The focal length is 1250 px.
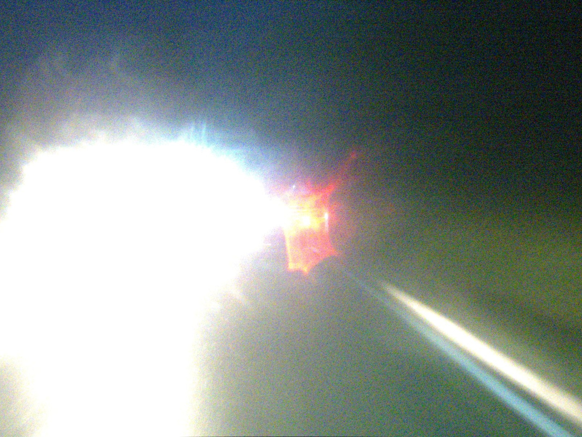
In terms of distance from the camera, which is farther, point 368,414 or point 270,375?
point 270,375

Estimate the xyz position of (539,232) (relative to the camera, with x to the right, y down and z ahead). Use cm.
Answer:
(435, 24, 2179)

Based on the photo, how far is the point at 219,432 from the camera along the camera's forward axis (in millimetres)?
8165

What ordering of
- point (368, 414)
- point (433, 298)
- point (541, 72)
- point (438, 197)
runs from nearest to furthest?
point (368, 414), point (433, 298), point (541, 72), point (438, 197)

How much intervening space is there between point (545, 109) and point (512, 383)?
2246 cm

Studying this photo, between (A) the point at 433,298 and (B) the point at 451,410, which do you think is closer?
(B) the point at 451,410

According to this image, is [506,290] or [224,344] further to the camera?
[506,290]

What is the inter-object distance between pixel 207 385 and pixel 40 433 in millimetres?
1985

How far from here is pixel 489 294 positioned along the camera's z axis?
721 inches

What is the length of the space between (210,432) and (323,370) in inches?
112

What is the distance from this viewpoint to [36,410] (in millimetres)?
8794

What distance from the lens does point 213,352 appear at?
12.3m

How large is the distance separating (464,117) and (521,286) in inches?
1055

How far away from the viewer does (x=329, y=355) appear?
1224 cm

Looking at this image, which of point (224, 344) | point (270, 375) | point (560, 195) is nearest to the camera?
point (270, 375)

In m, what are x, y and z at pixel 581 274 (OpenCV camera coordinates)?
(3.71, 0.70, 15.93)

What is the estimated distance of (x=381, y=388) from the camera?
33.1 feet

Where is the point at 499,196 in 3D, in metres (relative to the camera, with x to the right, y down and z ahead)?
(5.09, -0.52, 30.36)

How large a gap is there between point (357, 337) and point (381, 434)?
224 inches

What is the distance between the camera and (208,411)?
29.1 ft

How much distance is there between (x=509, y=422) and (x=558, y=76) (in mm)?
23388

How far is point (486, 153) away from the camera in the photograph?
127 feet

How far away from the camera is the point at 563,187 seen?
26.2 meters
